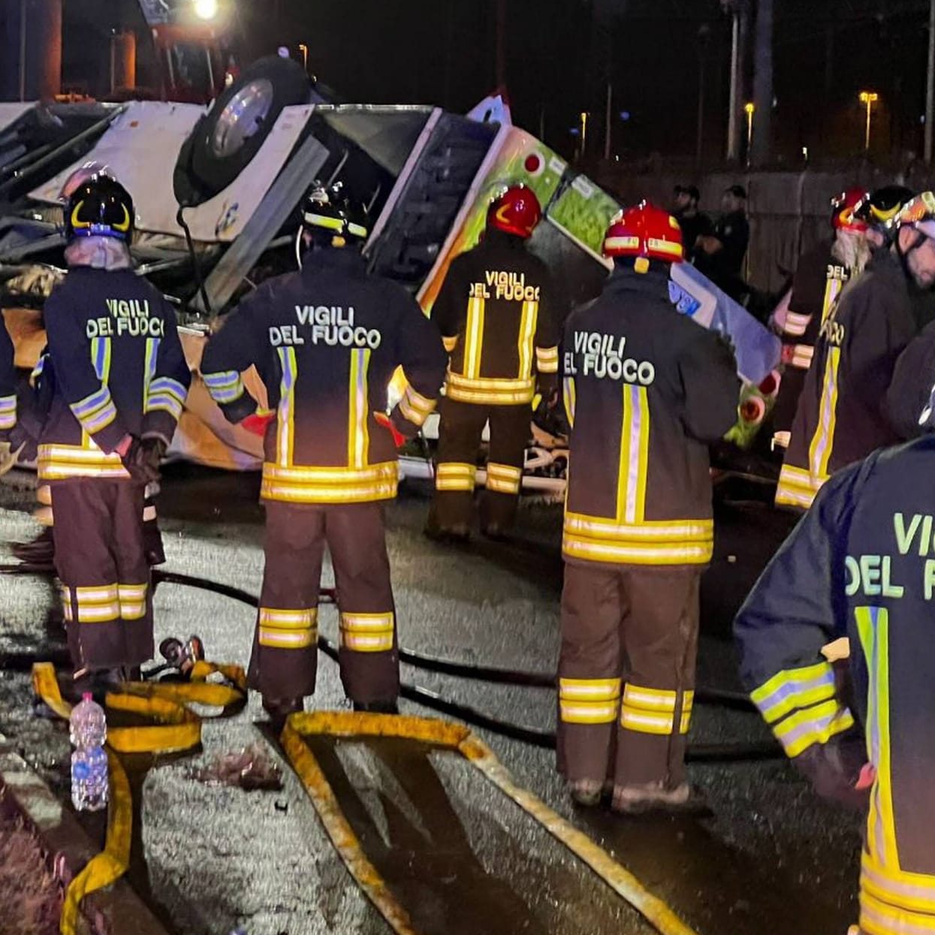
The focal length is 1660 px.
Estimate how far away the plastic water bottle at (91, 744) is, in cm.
449.2
